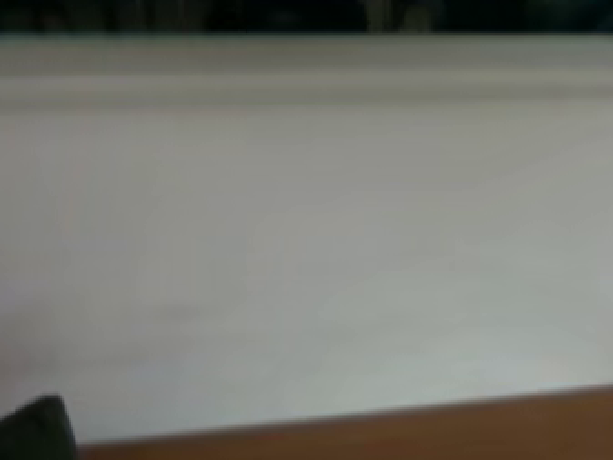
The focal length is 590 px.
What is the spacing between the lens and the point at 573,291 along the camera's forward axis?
0.544m

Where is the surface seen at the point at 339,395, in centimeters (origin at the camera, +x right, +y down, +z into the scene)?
(3.5, 16.8, 60.3)

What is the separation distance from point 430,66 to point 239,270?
8.61 inches

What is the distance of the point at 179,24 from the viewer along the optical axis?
414mm

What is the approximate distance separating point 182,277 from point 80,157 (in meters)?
0.126

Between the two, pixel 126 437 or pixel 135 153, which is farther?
pixel 126 437

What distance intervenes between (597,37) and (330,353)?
0.360 m

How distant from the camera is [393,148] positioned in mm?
427

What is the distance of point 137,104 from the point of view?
39.1 centimetres

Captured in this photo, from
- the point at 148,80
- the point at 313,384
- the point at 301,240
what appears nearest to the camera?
the point at 148,80

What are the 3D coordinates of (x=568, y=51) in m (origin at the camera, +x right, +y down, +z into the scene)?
(0.195, -0.133, 0.419)

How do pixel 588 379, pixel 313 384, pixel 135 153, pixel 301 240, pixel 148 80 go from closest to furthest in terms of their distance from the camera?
pixel 148 80 → pixel 135 153 → pixel 301 240 → pixel 313 384 → pixel 588 379

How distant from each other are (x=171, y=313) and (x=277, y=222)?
0.127 m

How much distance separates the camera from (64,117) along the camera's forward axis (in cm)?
39.3

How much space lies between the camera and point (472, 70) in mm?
400

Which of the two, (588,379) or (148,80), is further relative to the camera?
(588,379)

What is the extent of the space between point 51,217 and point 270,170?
0.519 ft

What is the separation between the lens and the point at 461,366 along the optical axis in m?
0.595

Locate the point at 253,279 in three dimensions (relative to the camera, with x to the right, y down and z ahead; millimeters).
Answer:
(-42, 40, 494)

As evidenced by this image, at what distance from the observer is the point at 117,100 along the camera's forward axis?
0.389 metres

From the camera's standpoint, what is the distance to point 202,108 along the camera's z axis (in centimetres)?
39.6

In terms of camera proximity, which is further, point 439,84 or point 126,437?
point 126,437

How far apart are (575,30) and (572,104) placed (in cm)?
6.6
